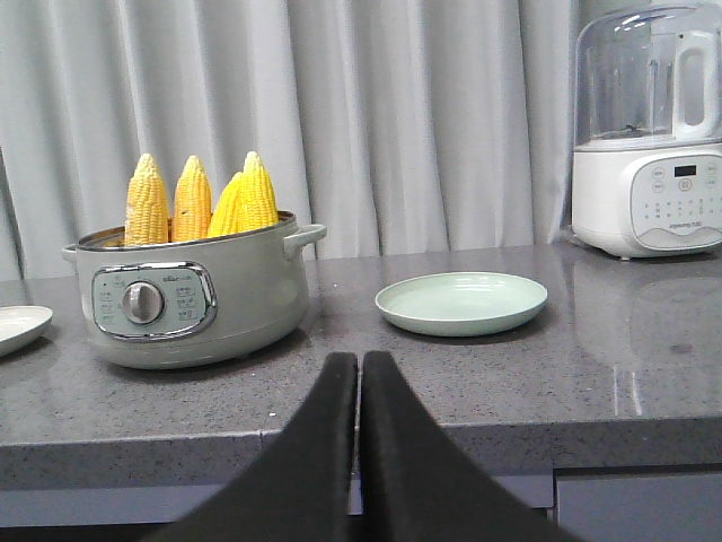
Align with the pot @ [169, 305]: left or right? Left, as far as I can tell.
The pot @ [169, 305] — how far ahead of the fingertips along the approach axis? 37.2 cm or so.
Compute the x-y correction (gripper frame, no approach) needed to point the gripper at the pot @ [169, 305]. It's 17.4 cm to the left and 16.3 cm down in the gripper's frame.
